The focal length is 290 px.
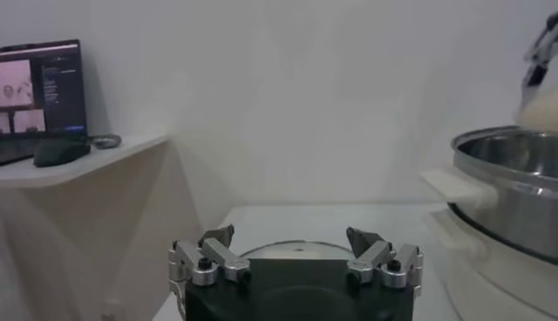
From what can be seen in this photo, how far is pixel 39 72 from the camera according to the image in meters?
0.752

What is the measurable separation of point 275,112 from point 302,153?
121 mm

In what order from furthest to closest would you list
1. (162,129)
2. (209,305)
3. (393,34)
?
(162,129) > (393,34) > (209,305)

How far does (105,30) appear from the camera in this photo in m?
0.719

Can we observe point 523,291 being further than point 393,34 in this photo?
No

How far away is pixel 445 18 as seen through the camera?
0.585m

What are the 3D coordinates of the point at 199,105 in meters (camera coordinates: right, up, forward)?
(-0.200, 0.148, 0.721)

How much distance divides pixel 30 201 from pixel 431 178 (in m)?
1.113

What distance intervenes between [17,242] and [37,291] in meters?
0.188

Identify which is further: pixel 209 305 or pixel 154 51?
pixel 154 51

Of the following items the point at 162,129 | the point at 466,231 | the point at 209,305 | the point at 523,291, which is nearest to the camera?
the point at 209,305

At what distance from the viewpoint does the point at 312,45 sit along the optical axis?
0.641 metres

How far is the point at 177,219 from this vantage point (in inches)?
32.06

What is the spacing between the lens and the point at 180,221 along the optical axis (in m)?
0.814

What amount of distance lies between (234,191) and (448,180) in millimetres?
547

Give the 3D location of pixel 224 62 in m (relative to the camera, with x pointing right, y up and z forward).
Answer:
(-0.130, 0.245, 0.684)

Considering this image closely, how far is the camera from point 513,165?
15.71 inches

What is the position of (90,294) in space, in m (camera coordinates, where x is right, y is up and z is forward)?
(-0.630, -0.430, 0.950)

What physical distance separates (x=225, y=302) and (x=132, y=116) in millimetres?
754

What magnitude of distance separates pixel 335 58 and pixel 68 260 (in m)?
1.020

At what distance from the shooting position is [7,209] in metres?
0.920

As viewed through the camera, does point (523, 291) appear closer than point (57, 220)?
Yes

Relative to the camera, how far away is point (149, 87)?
733 millimetres
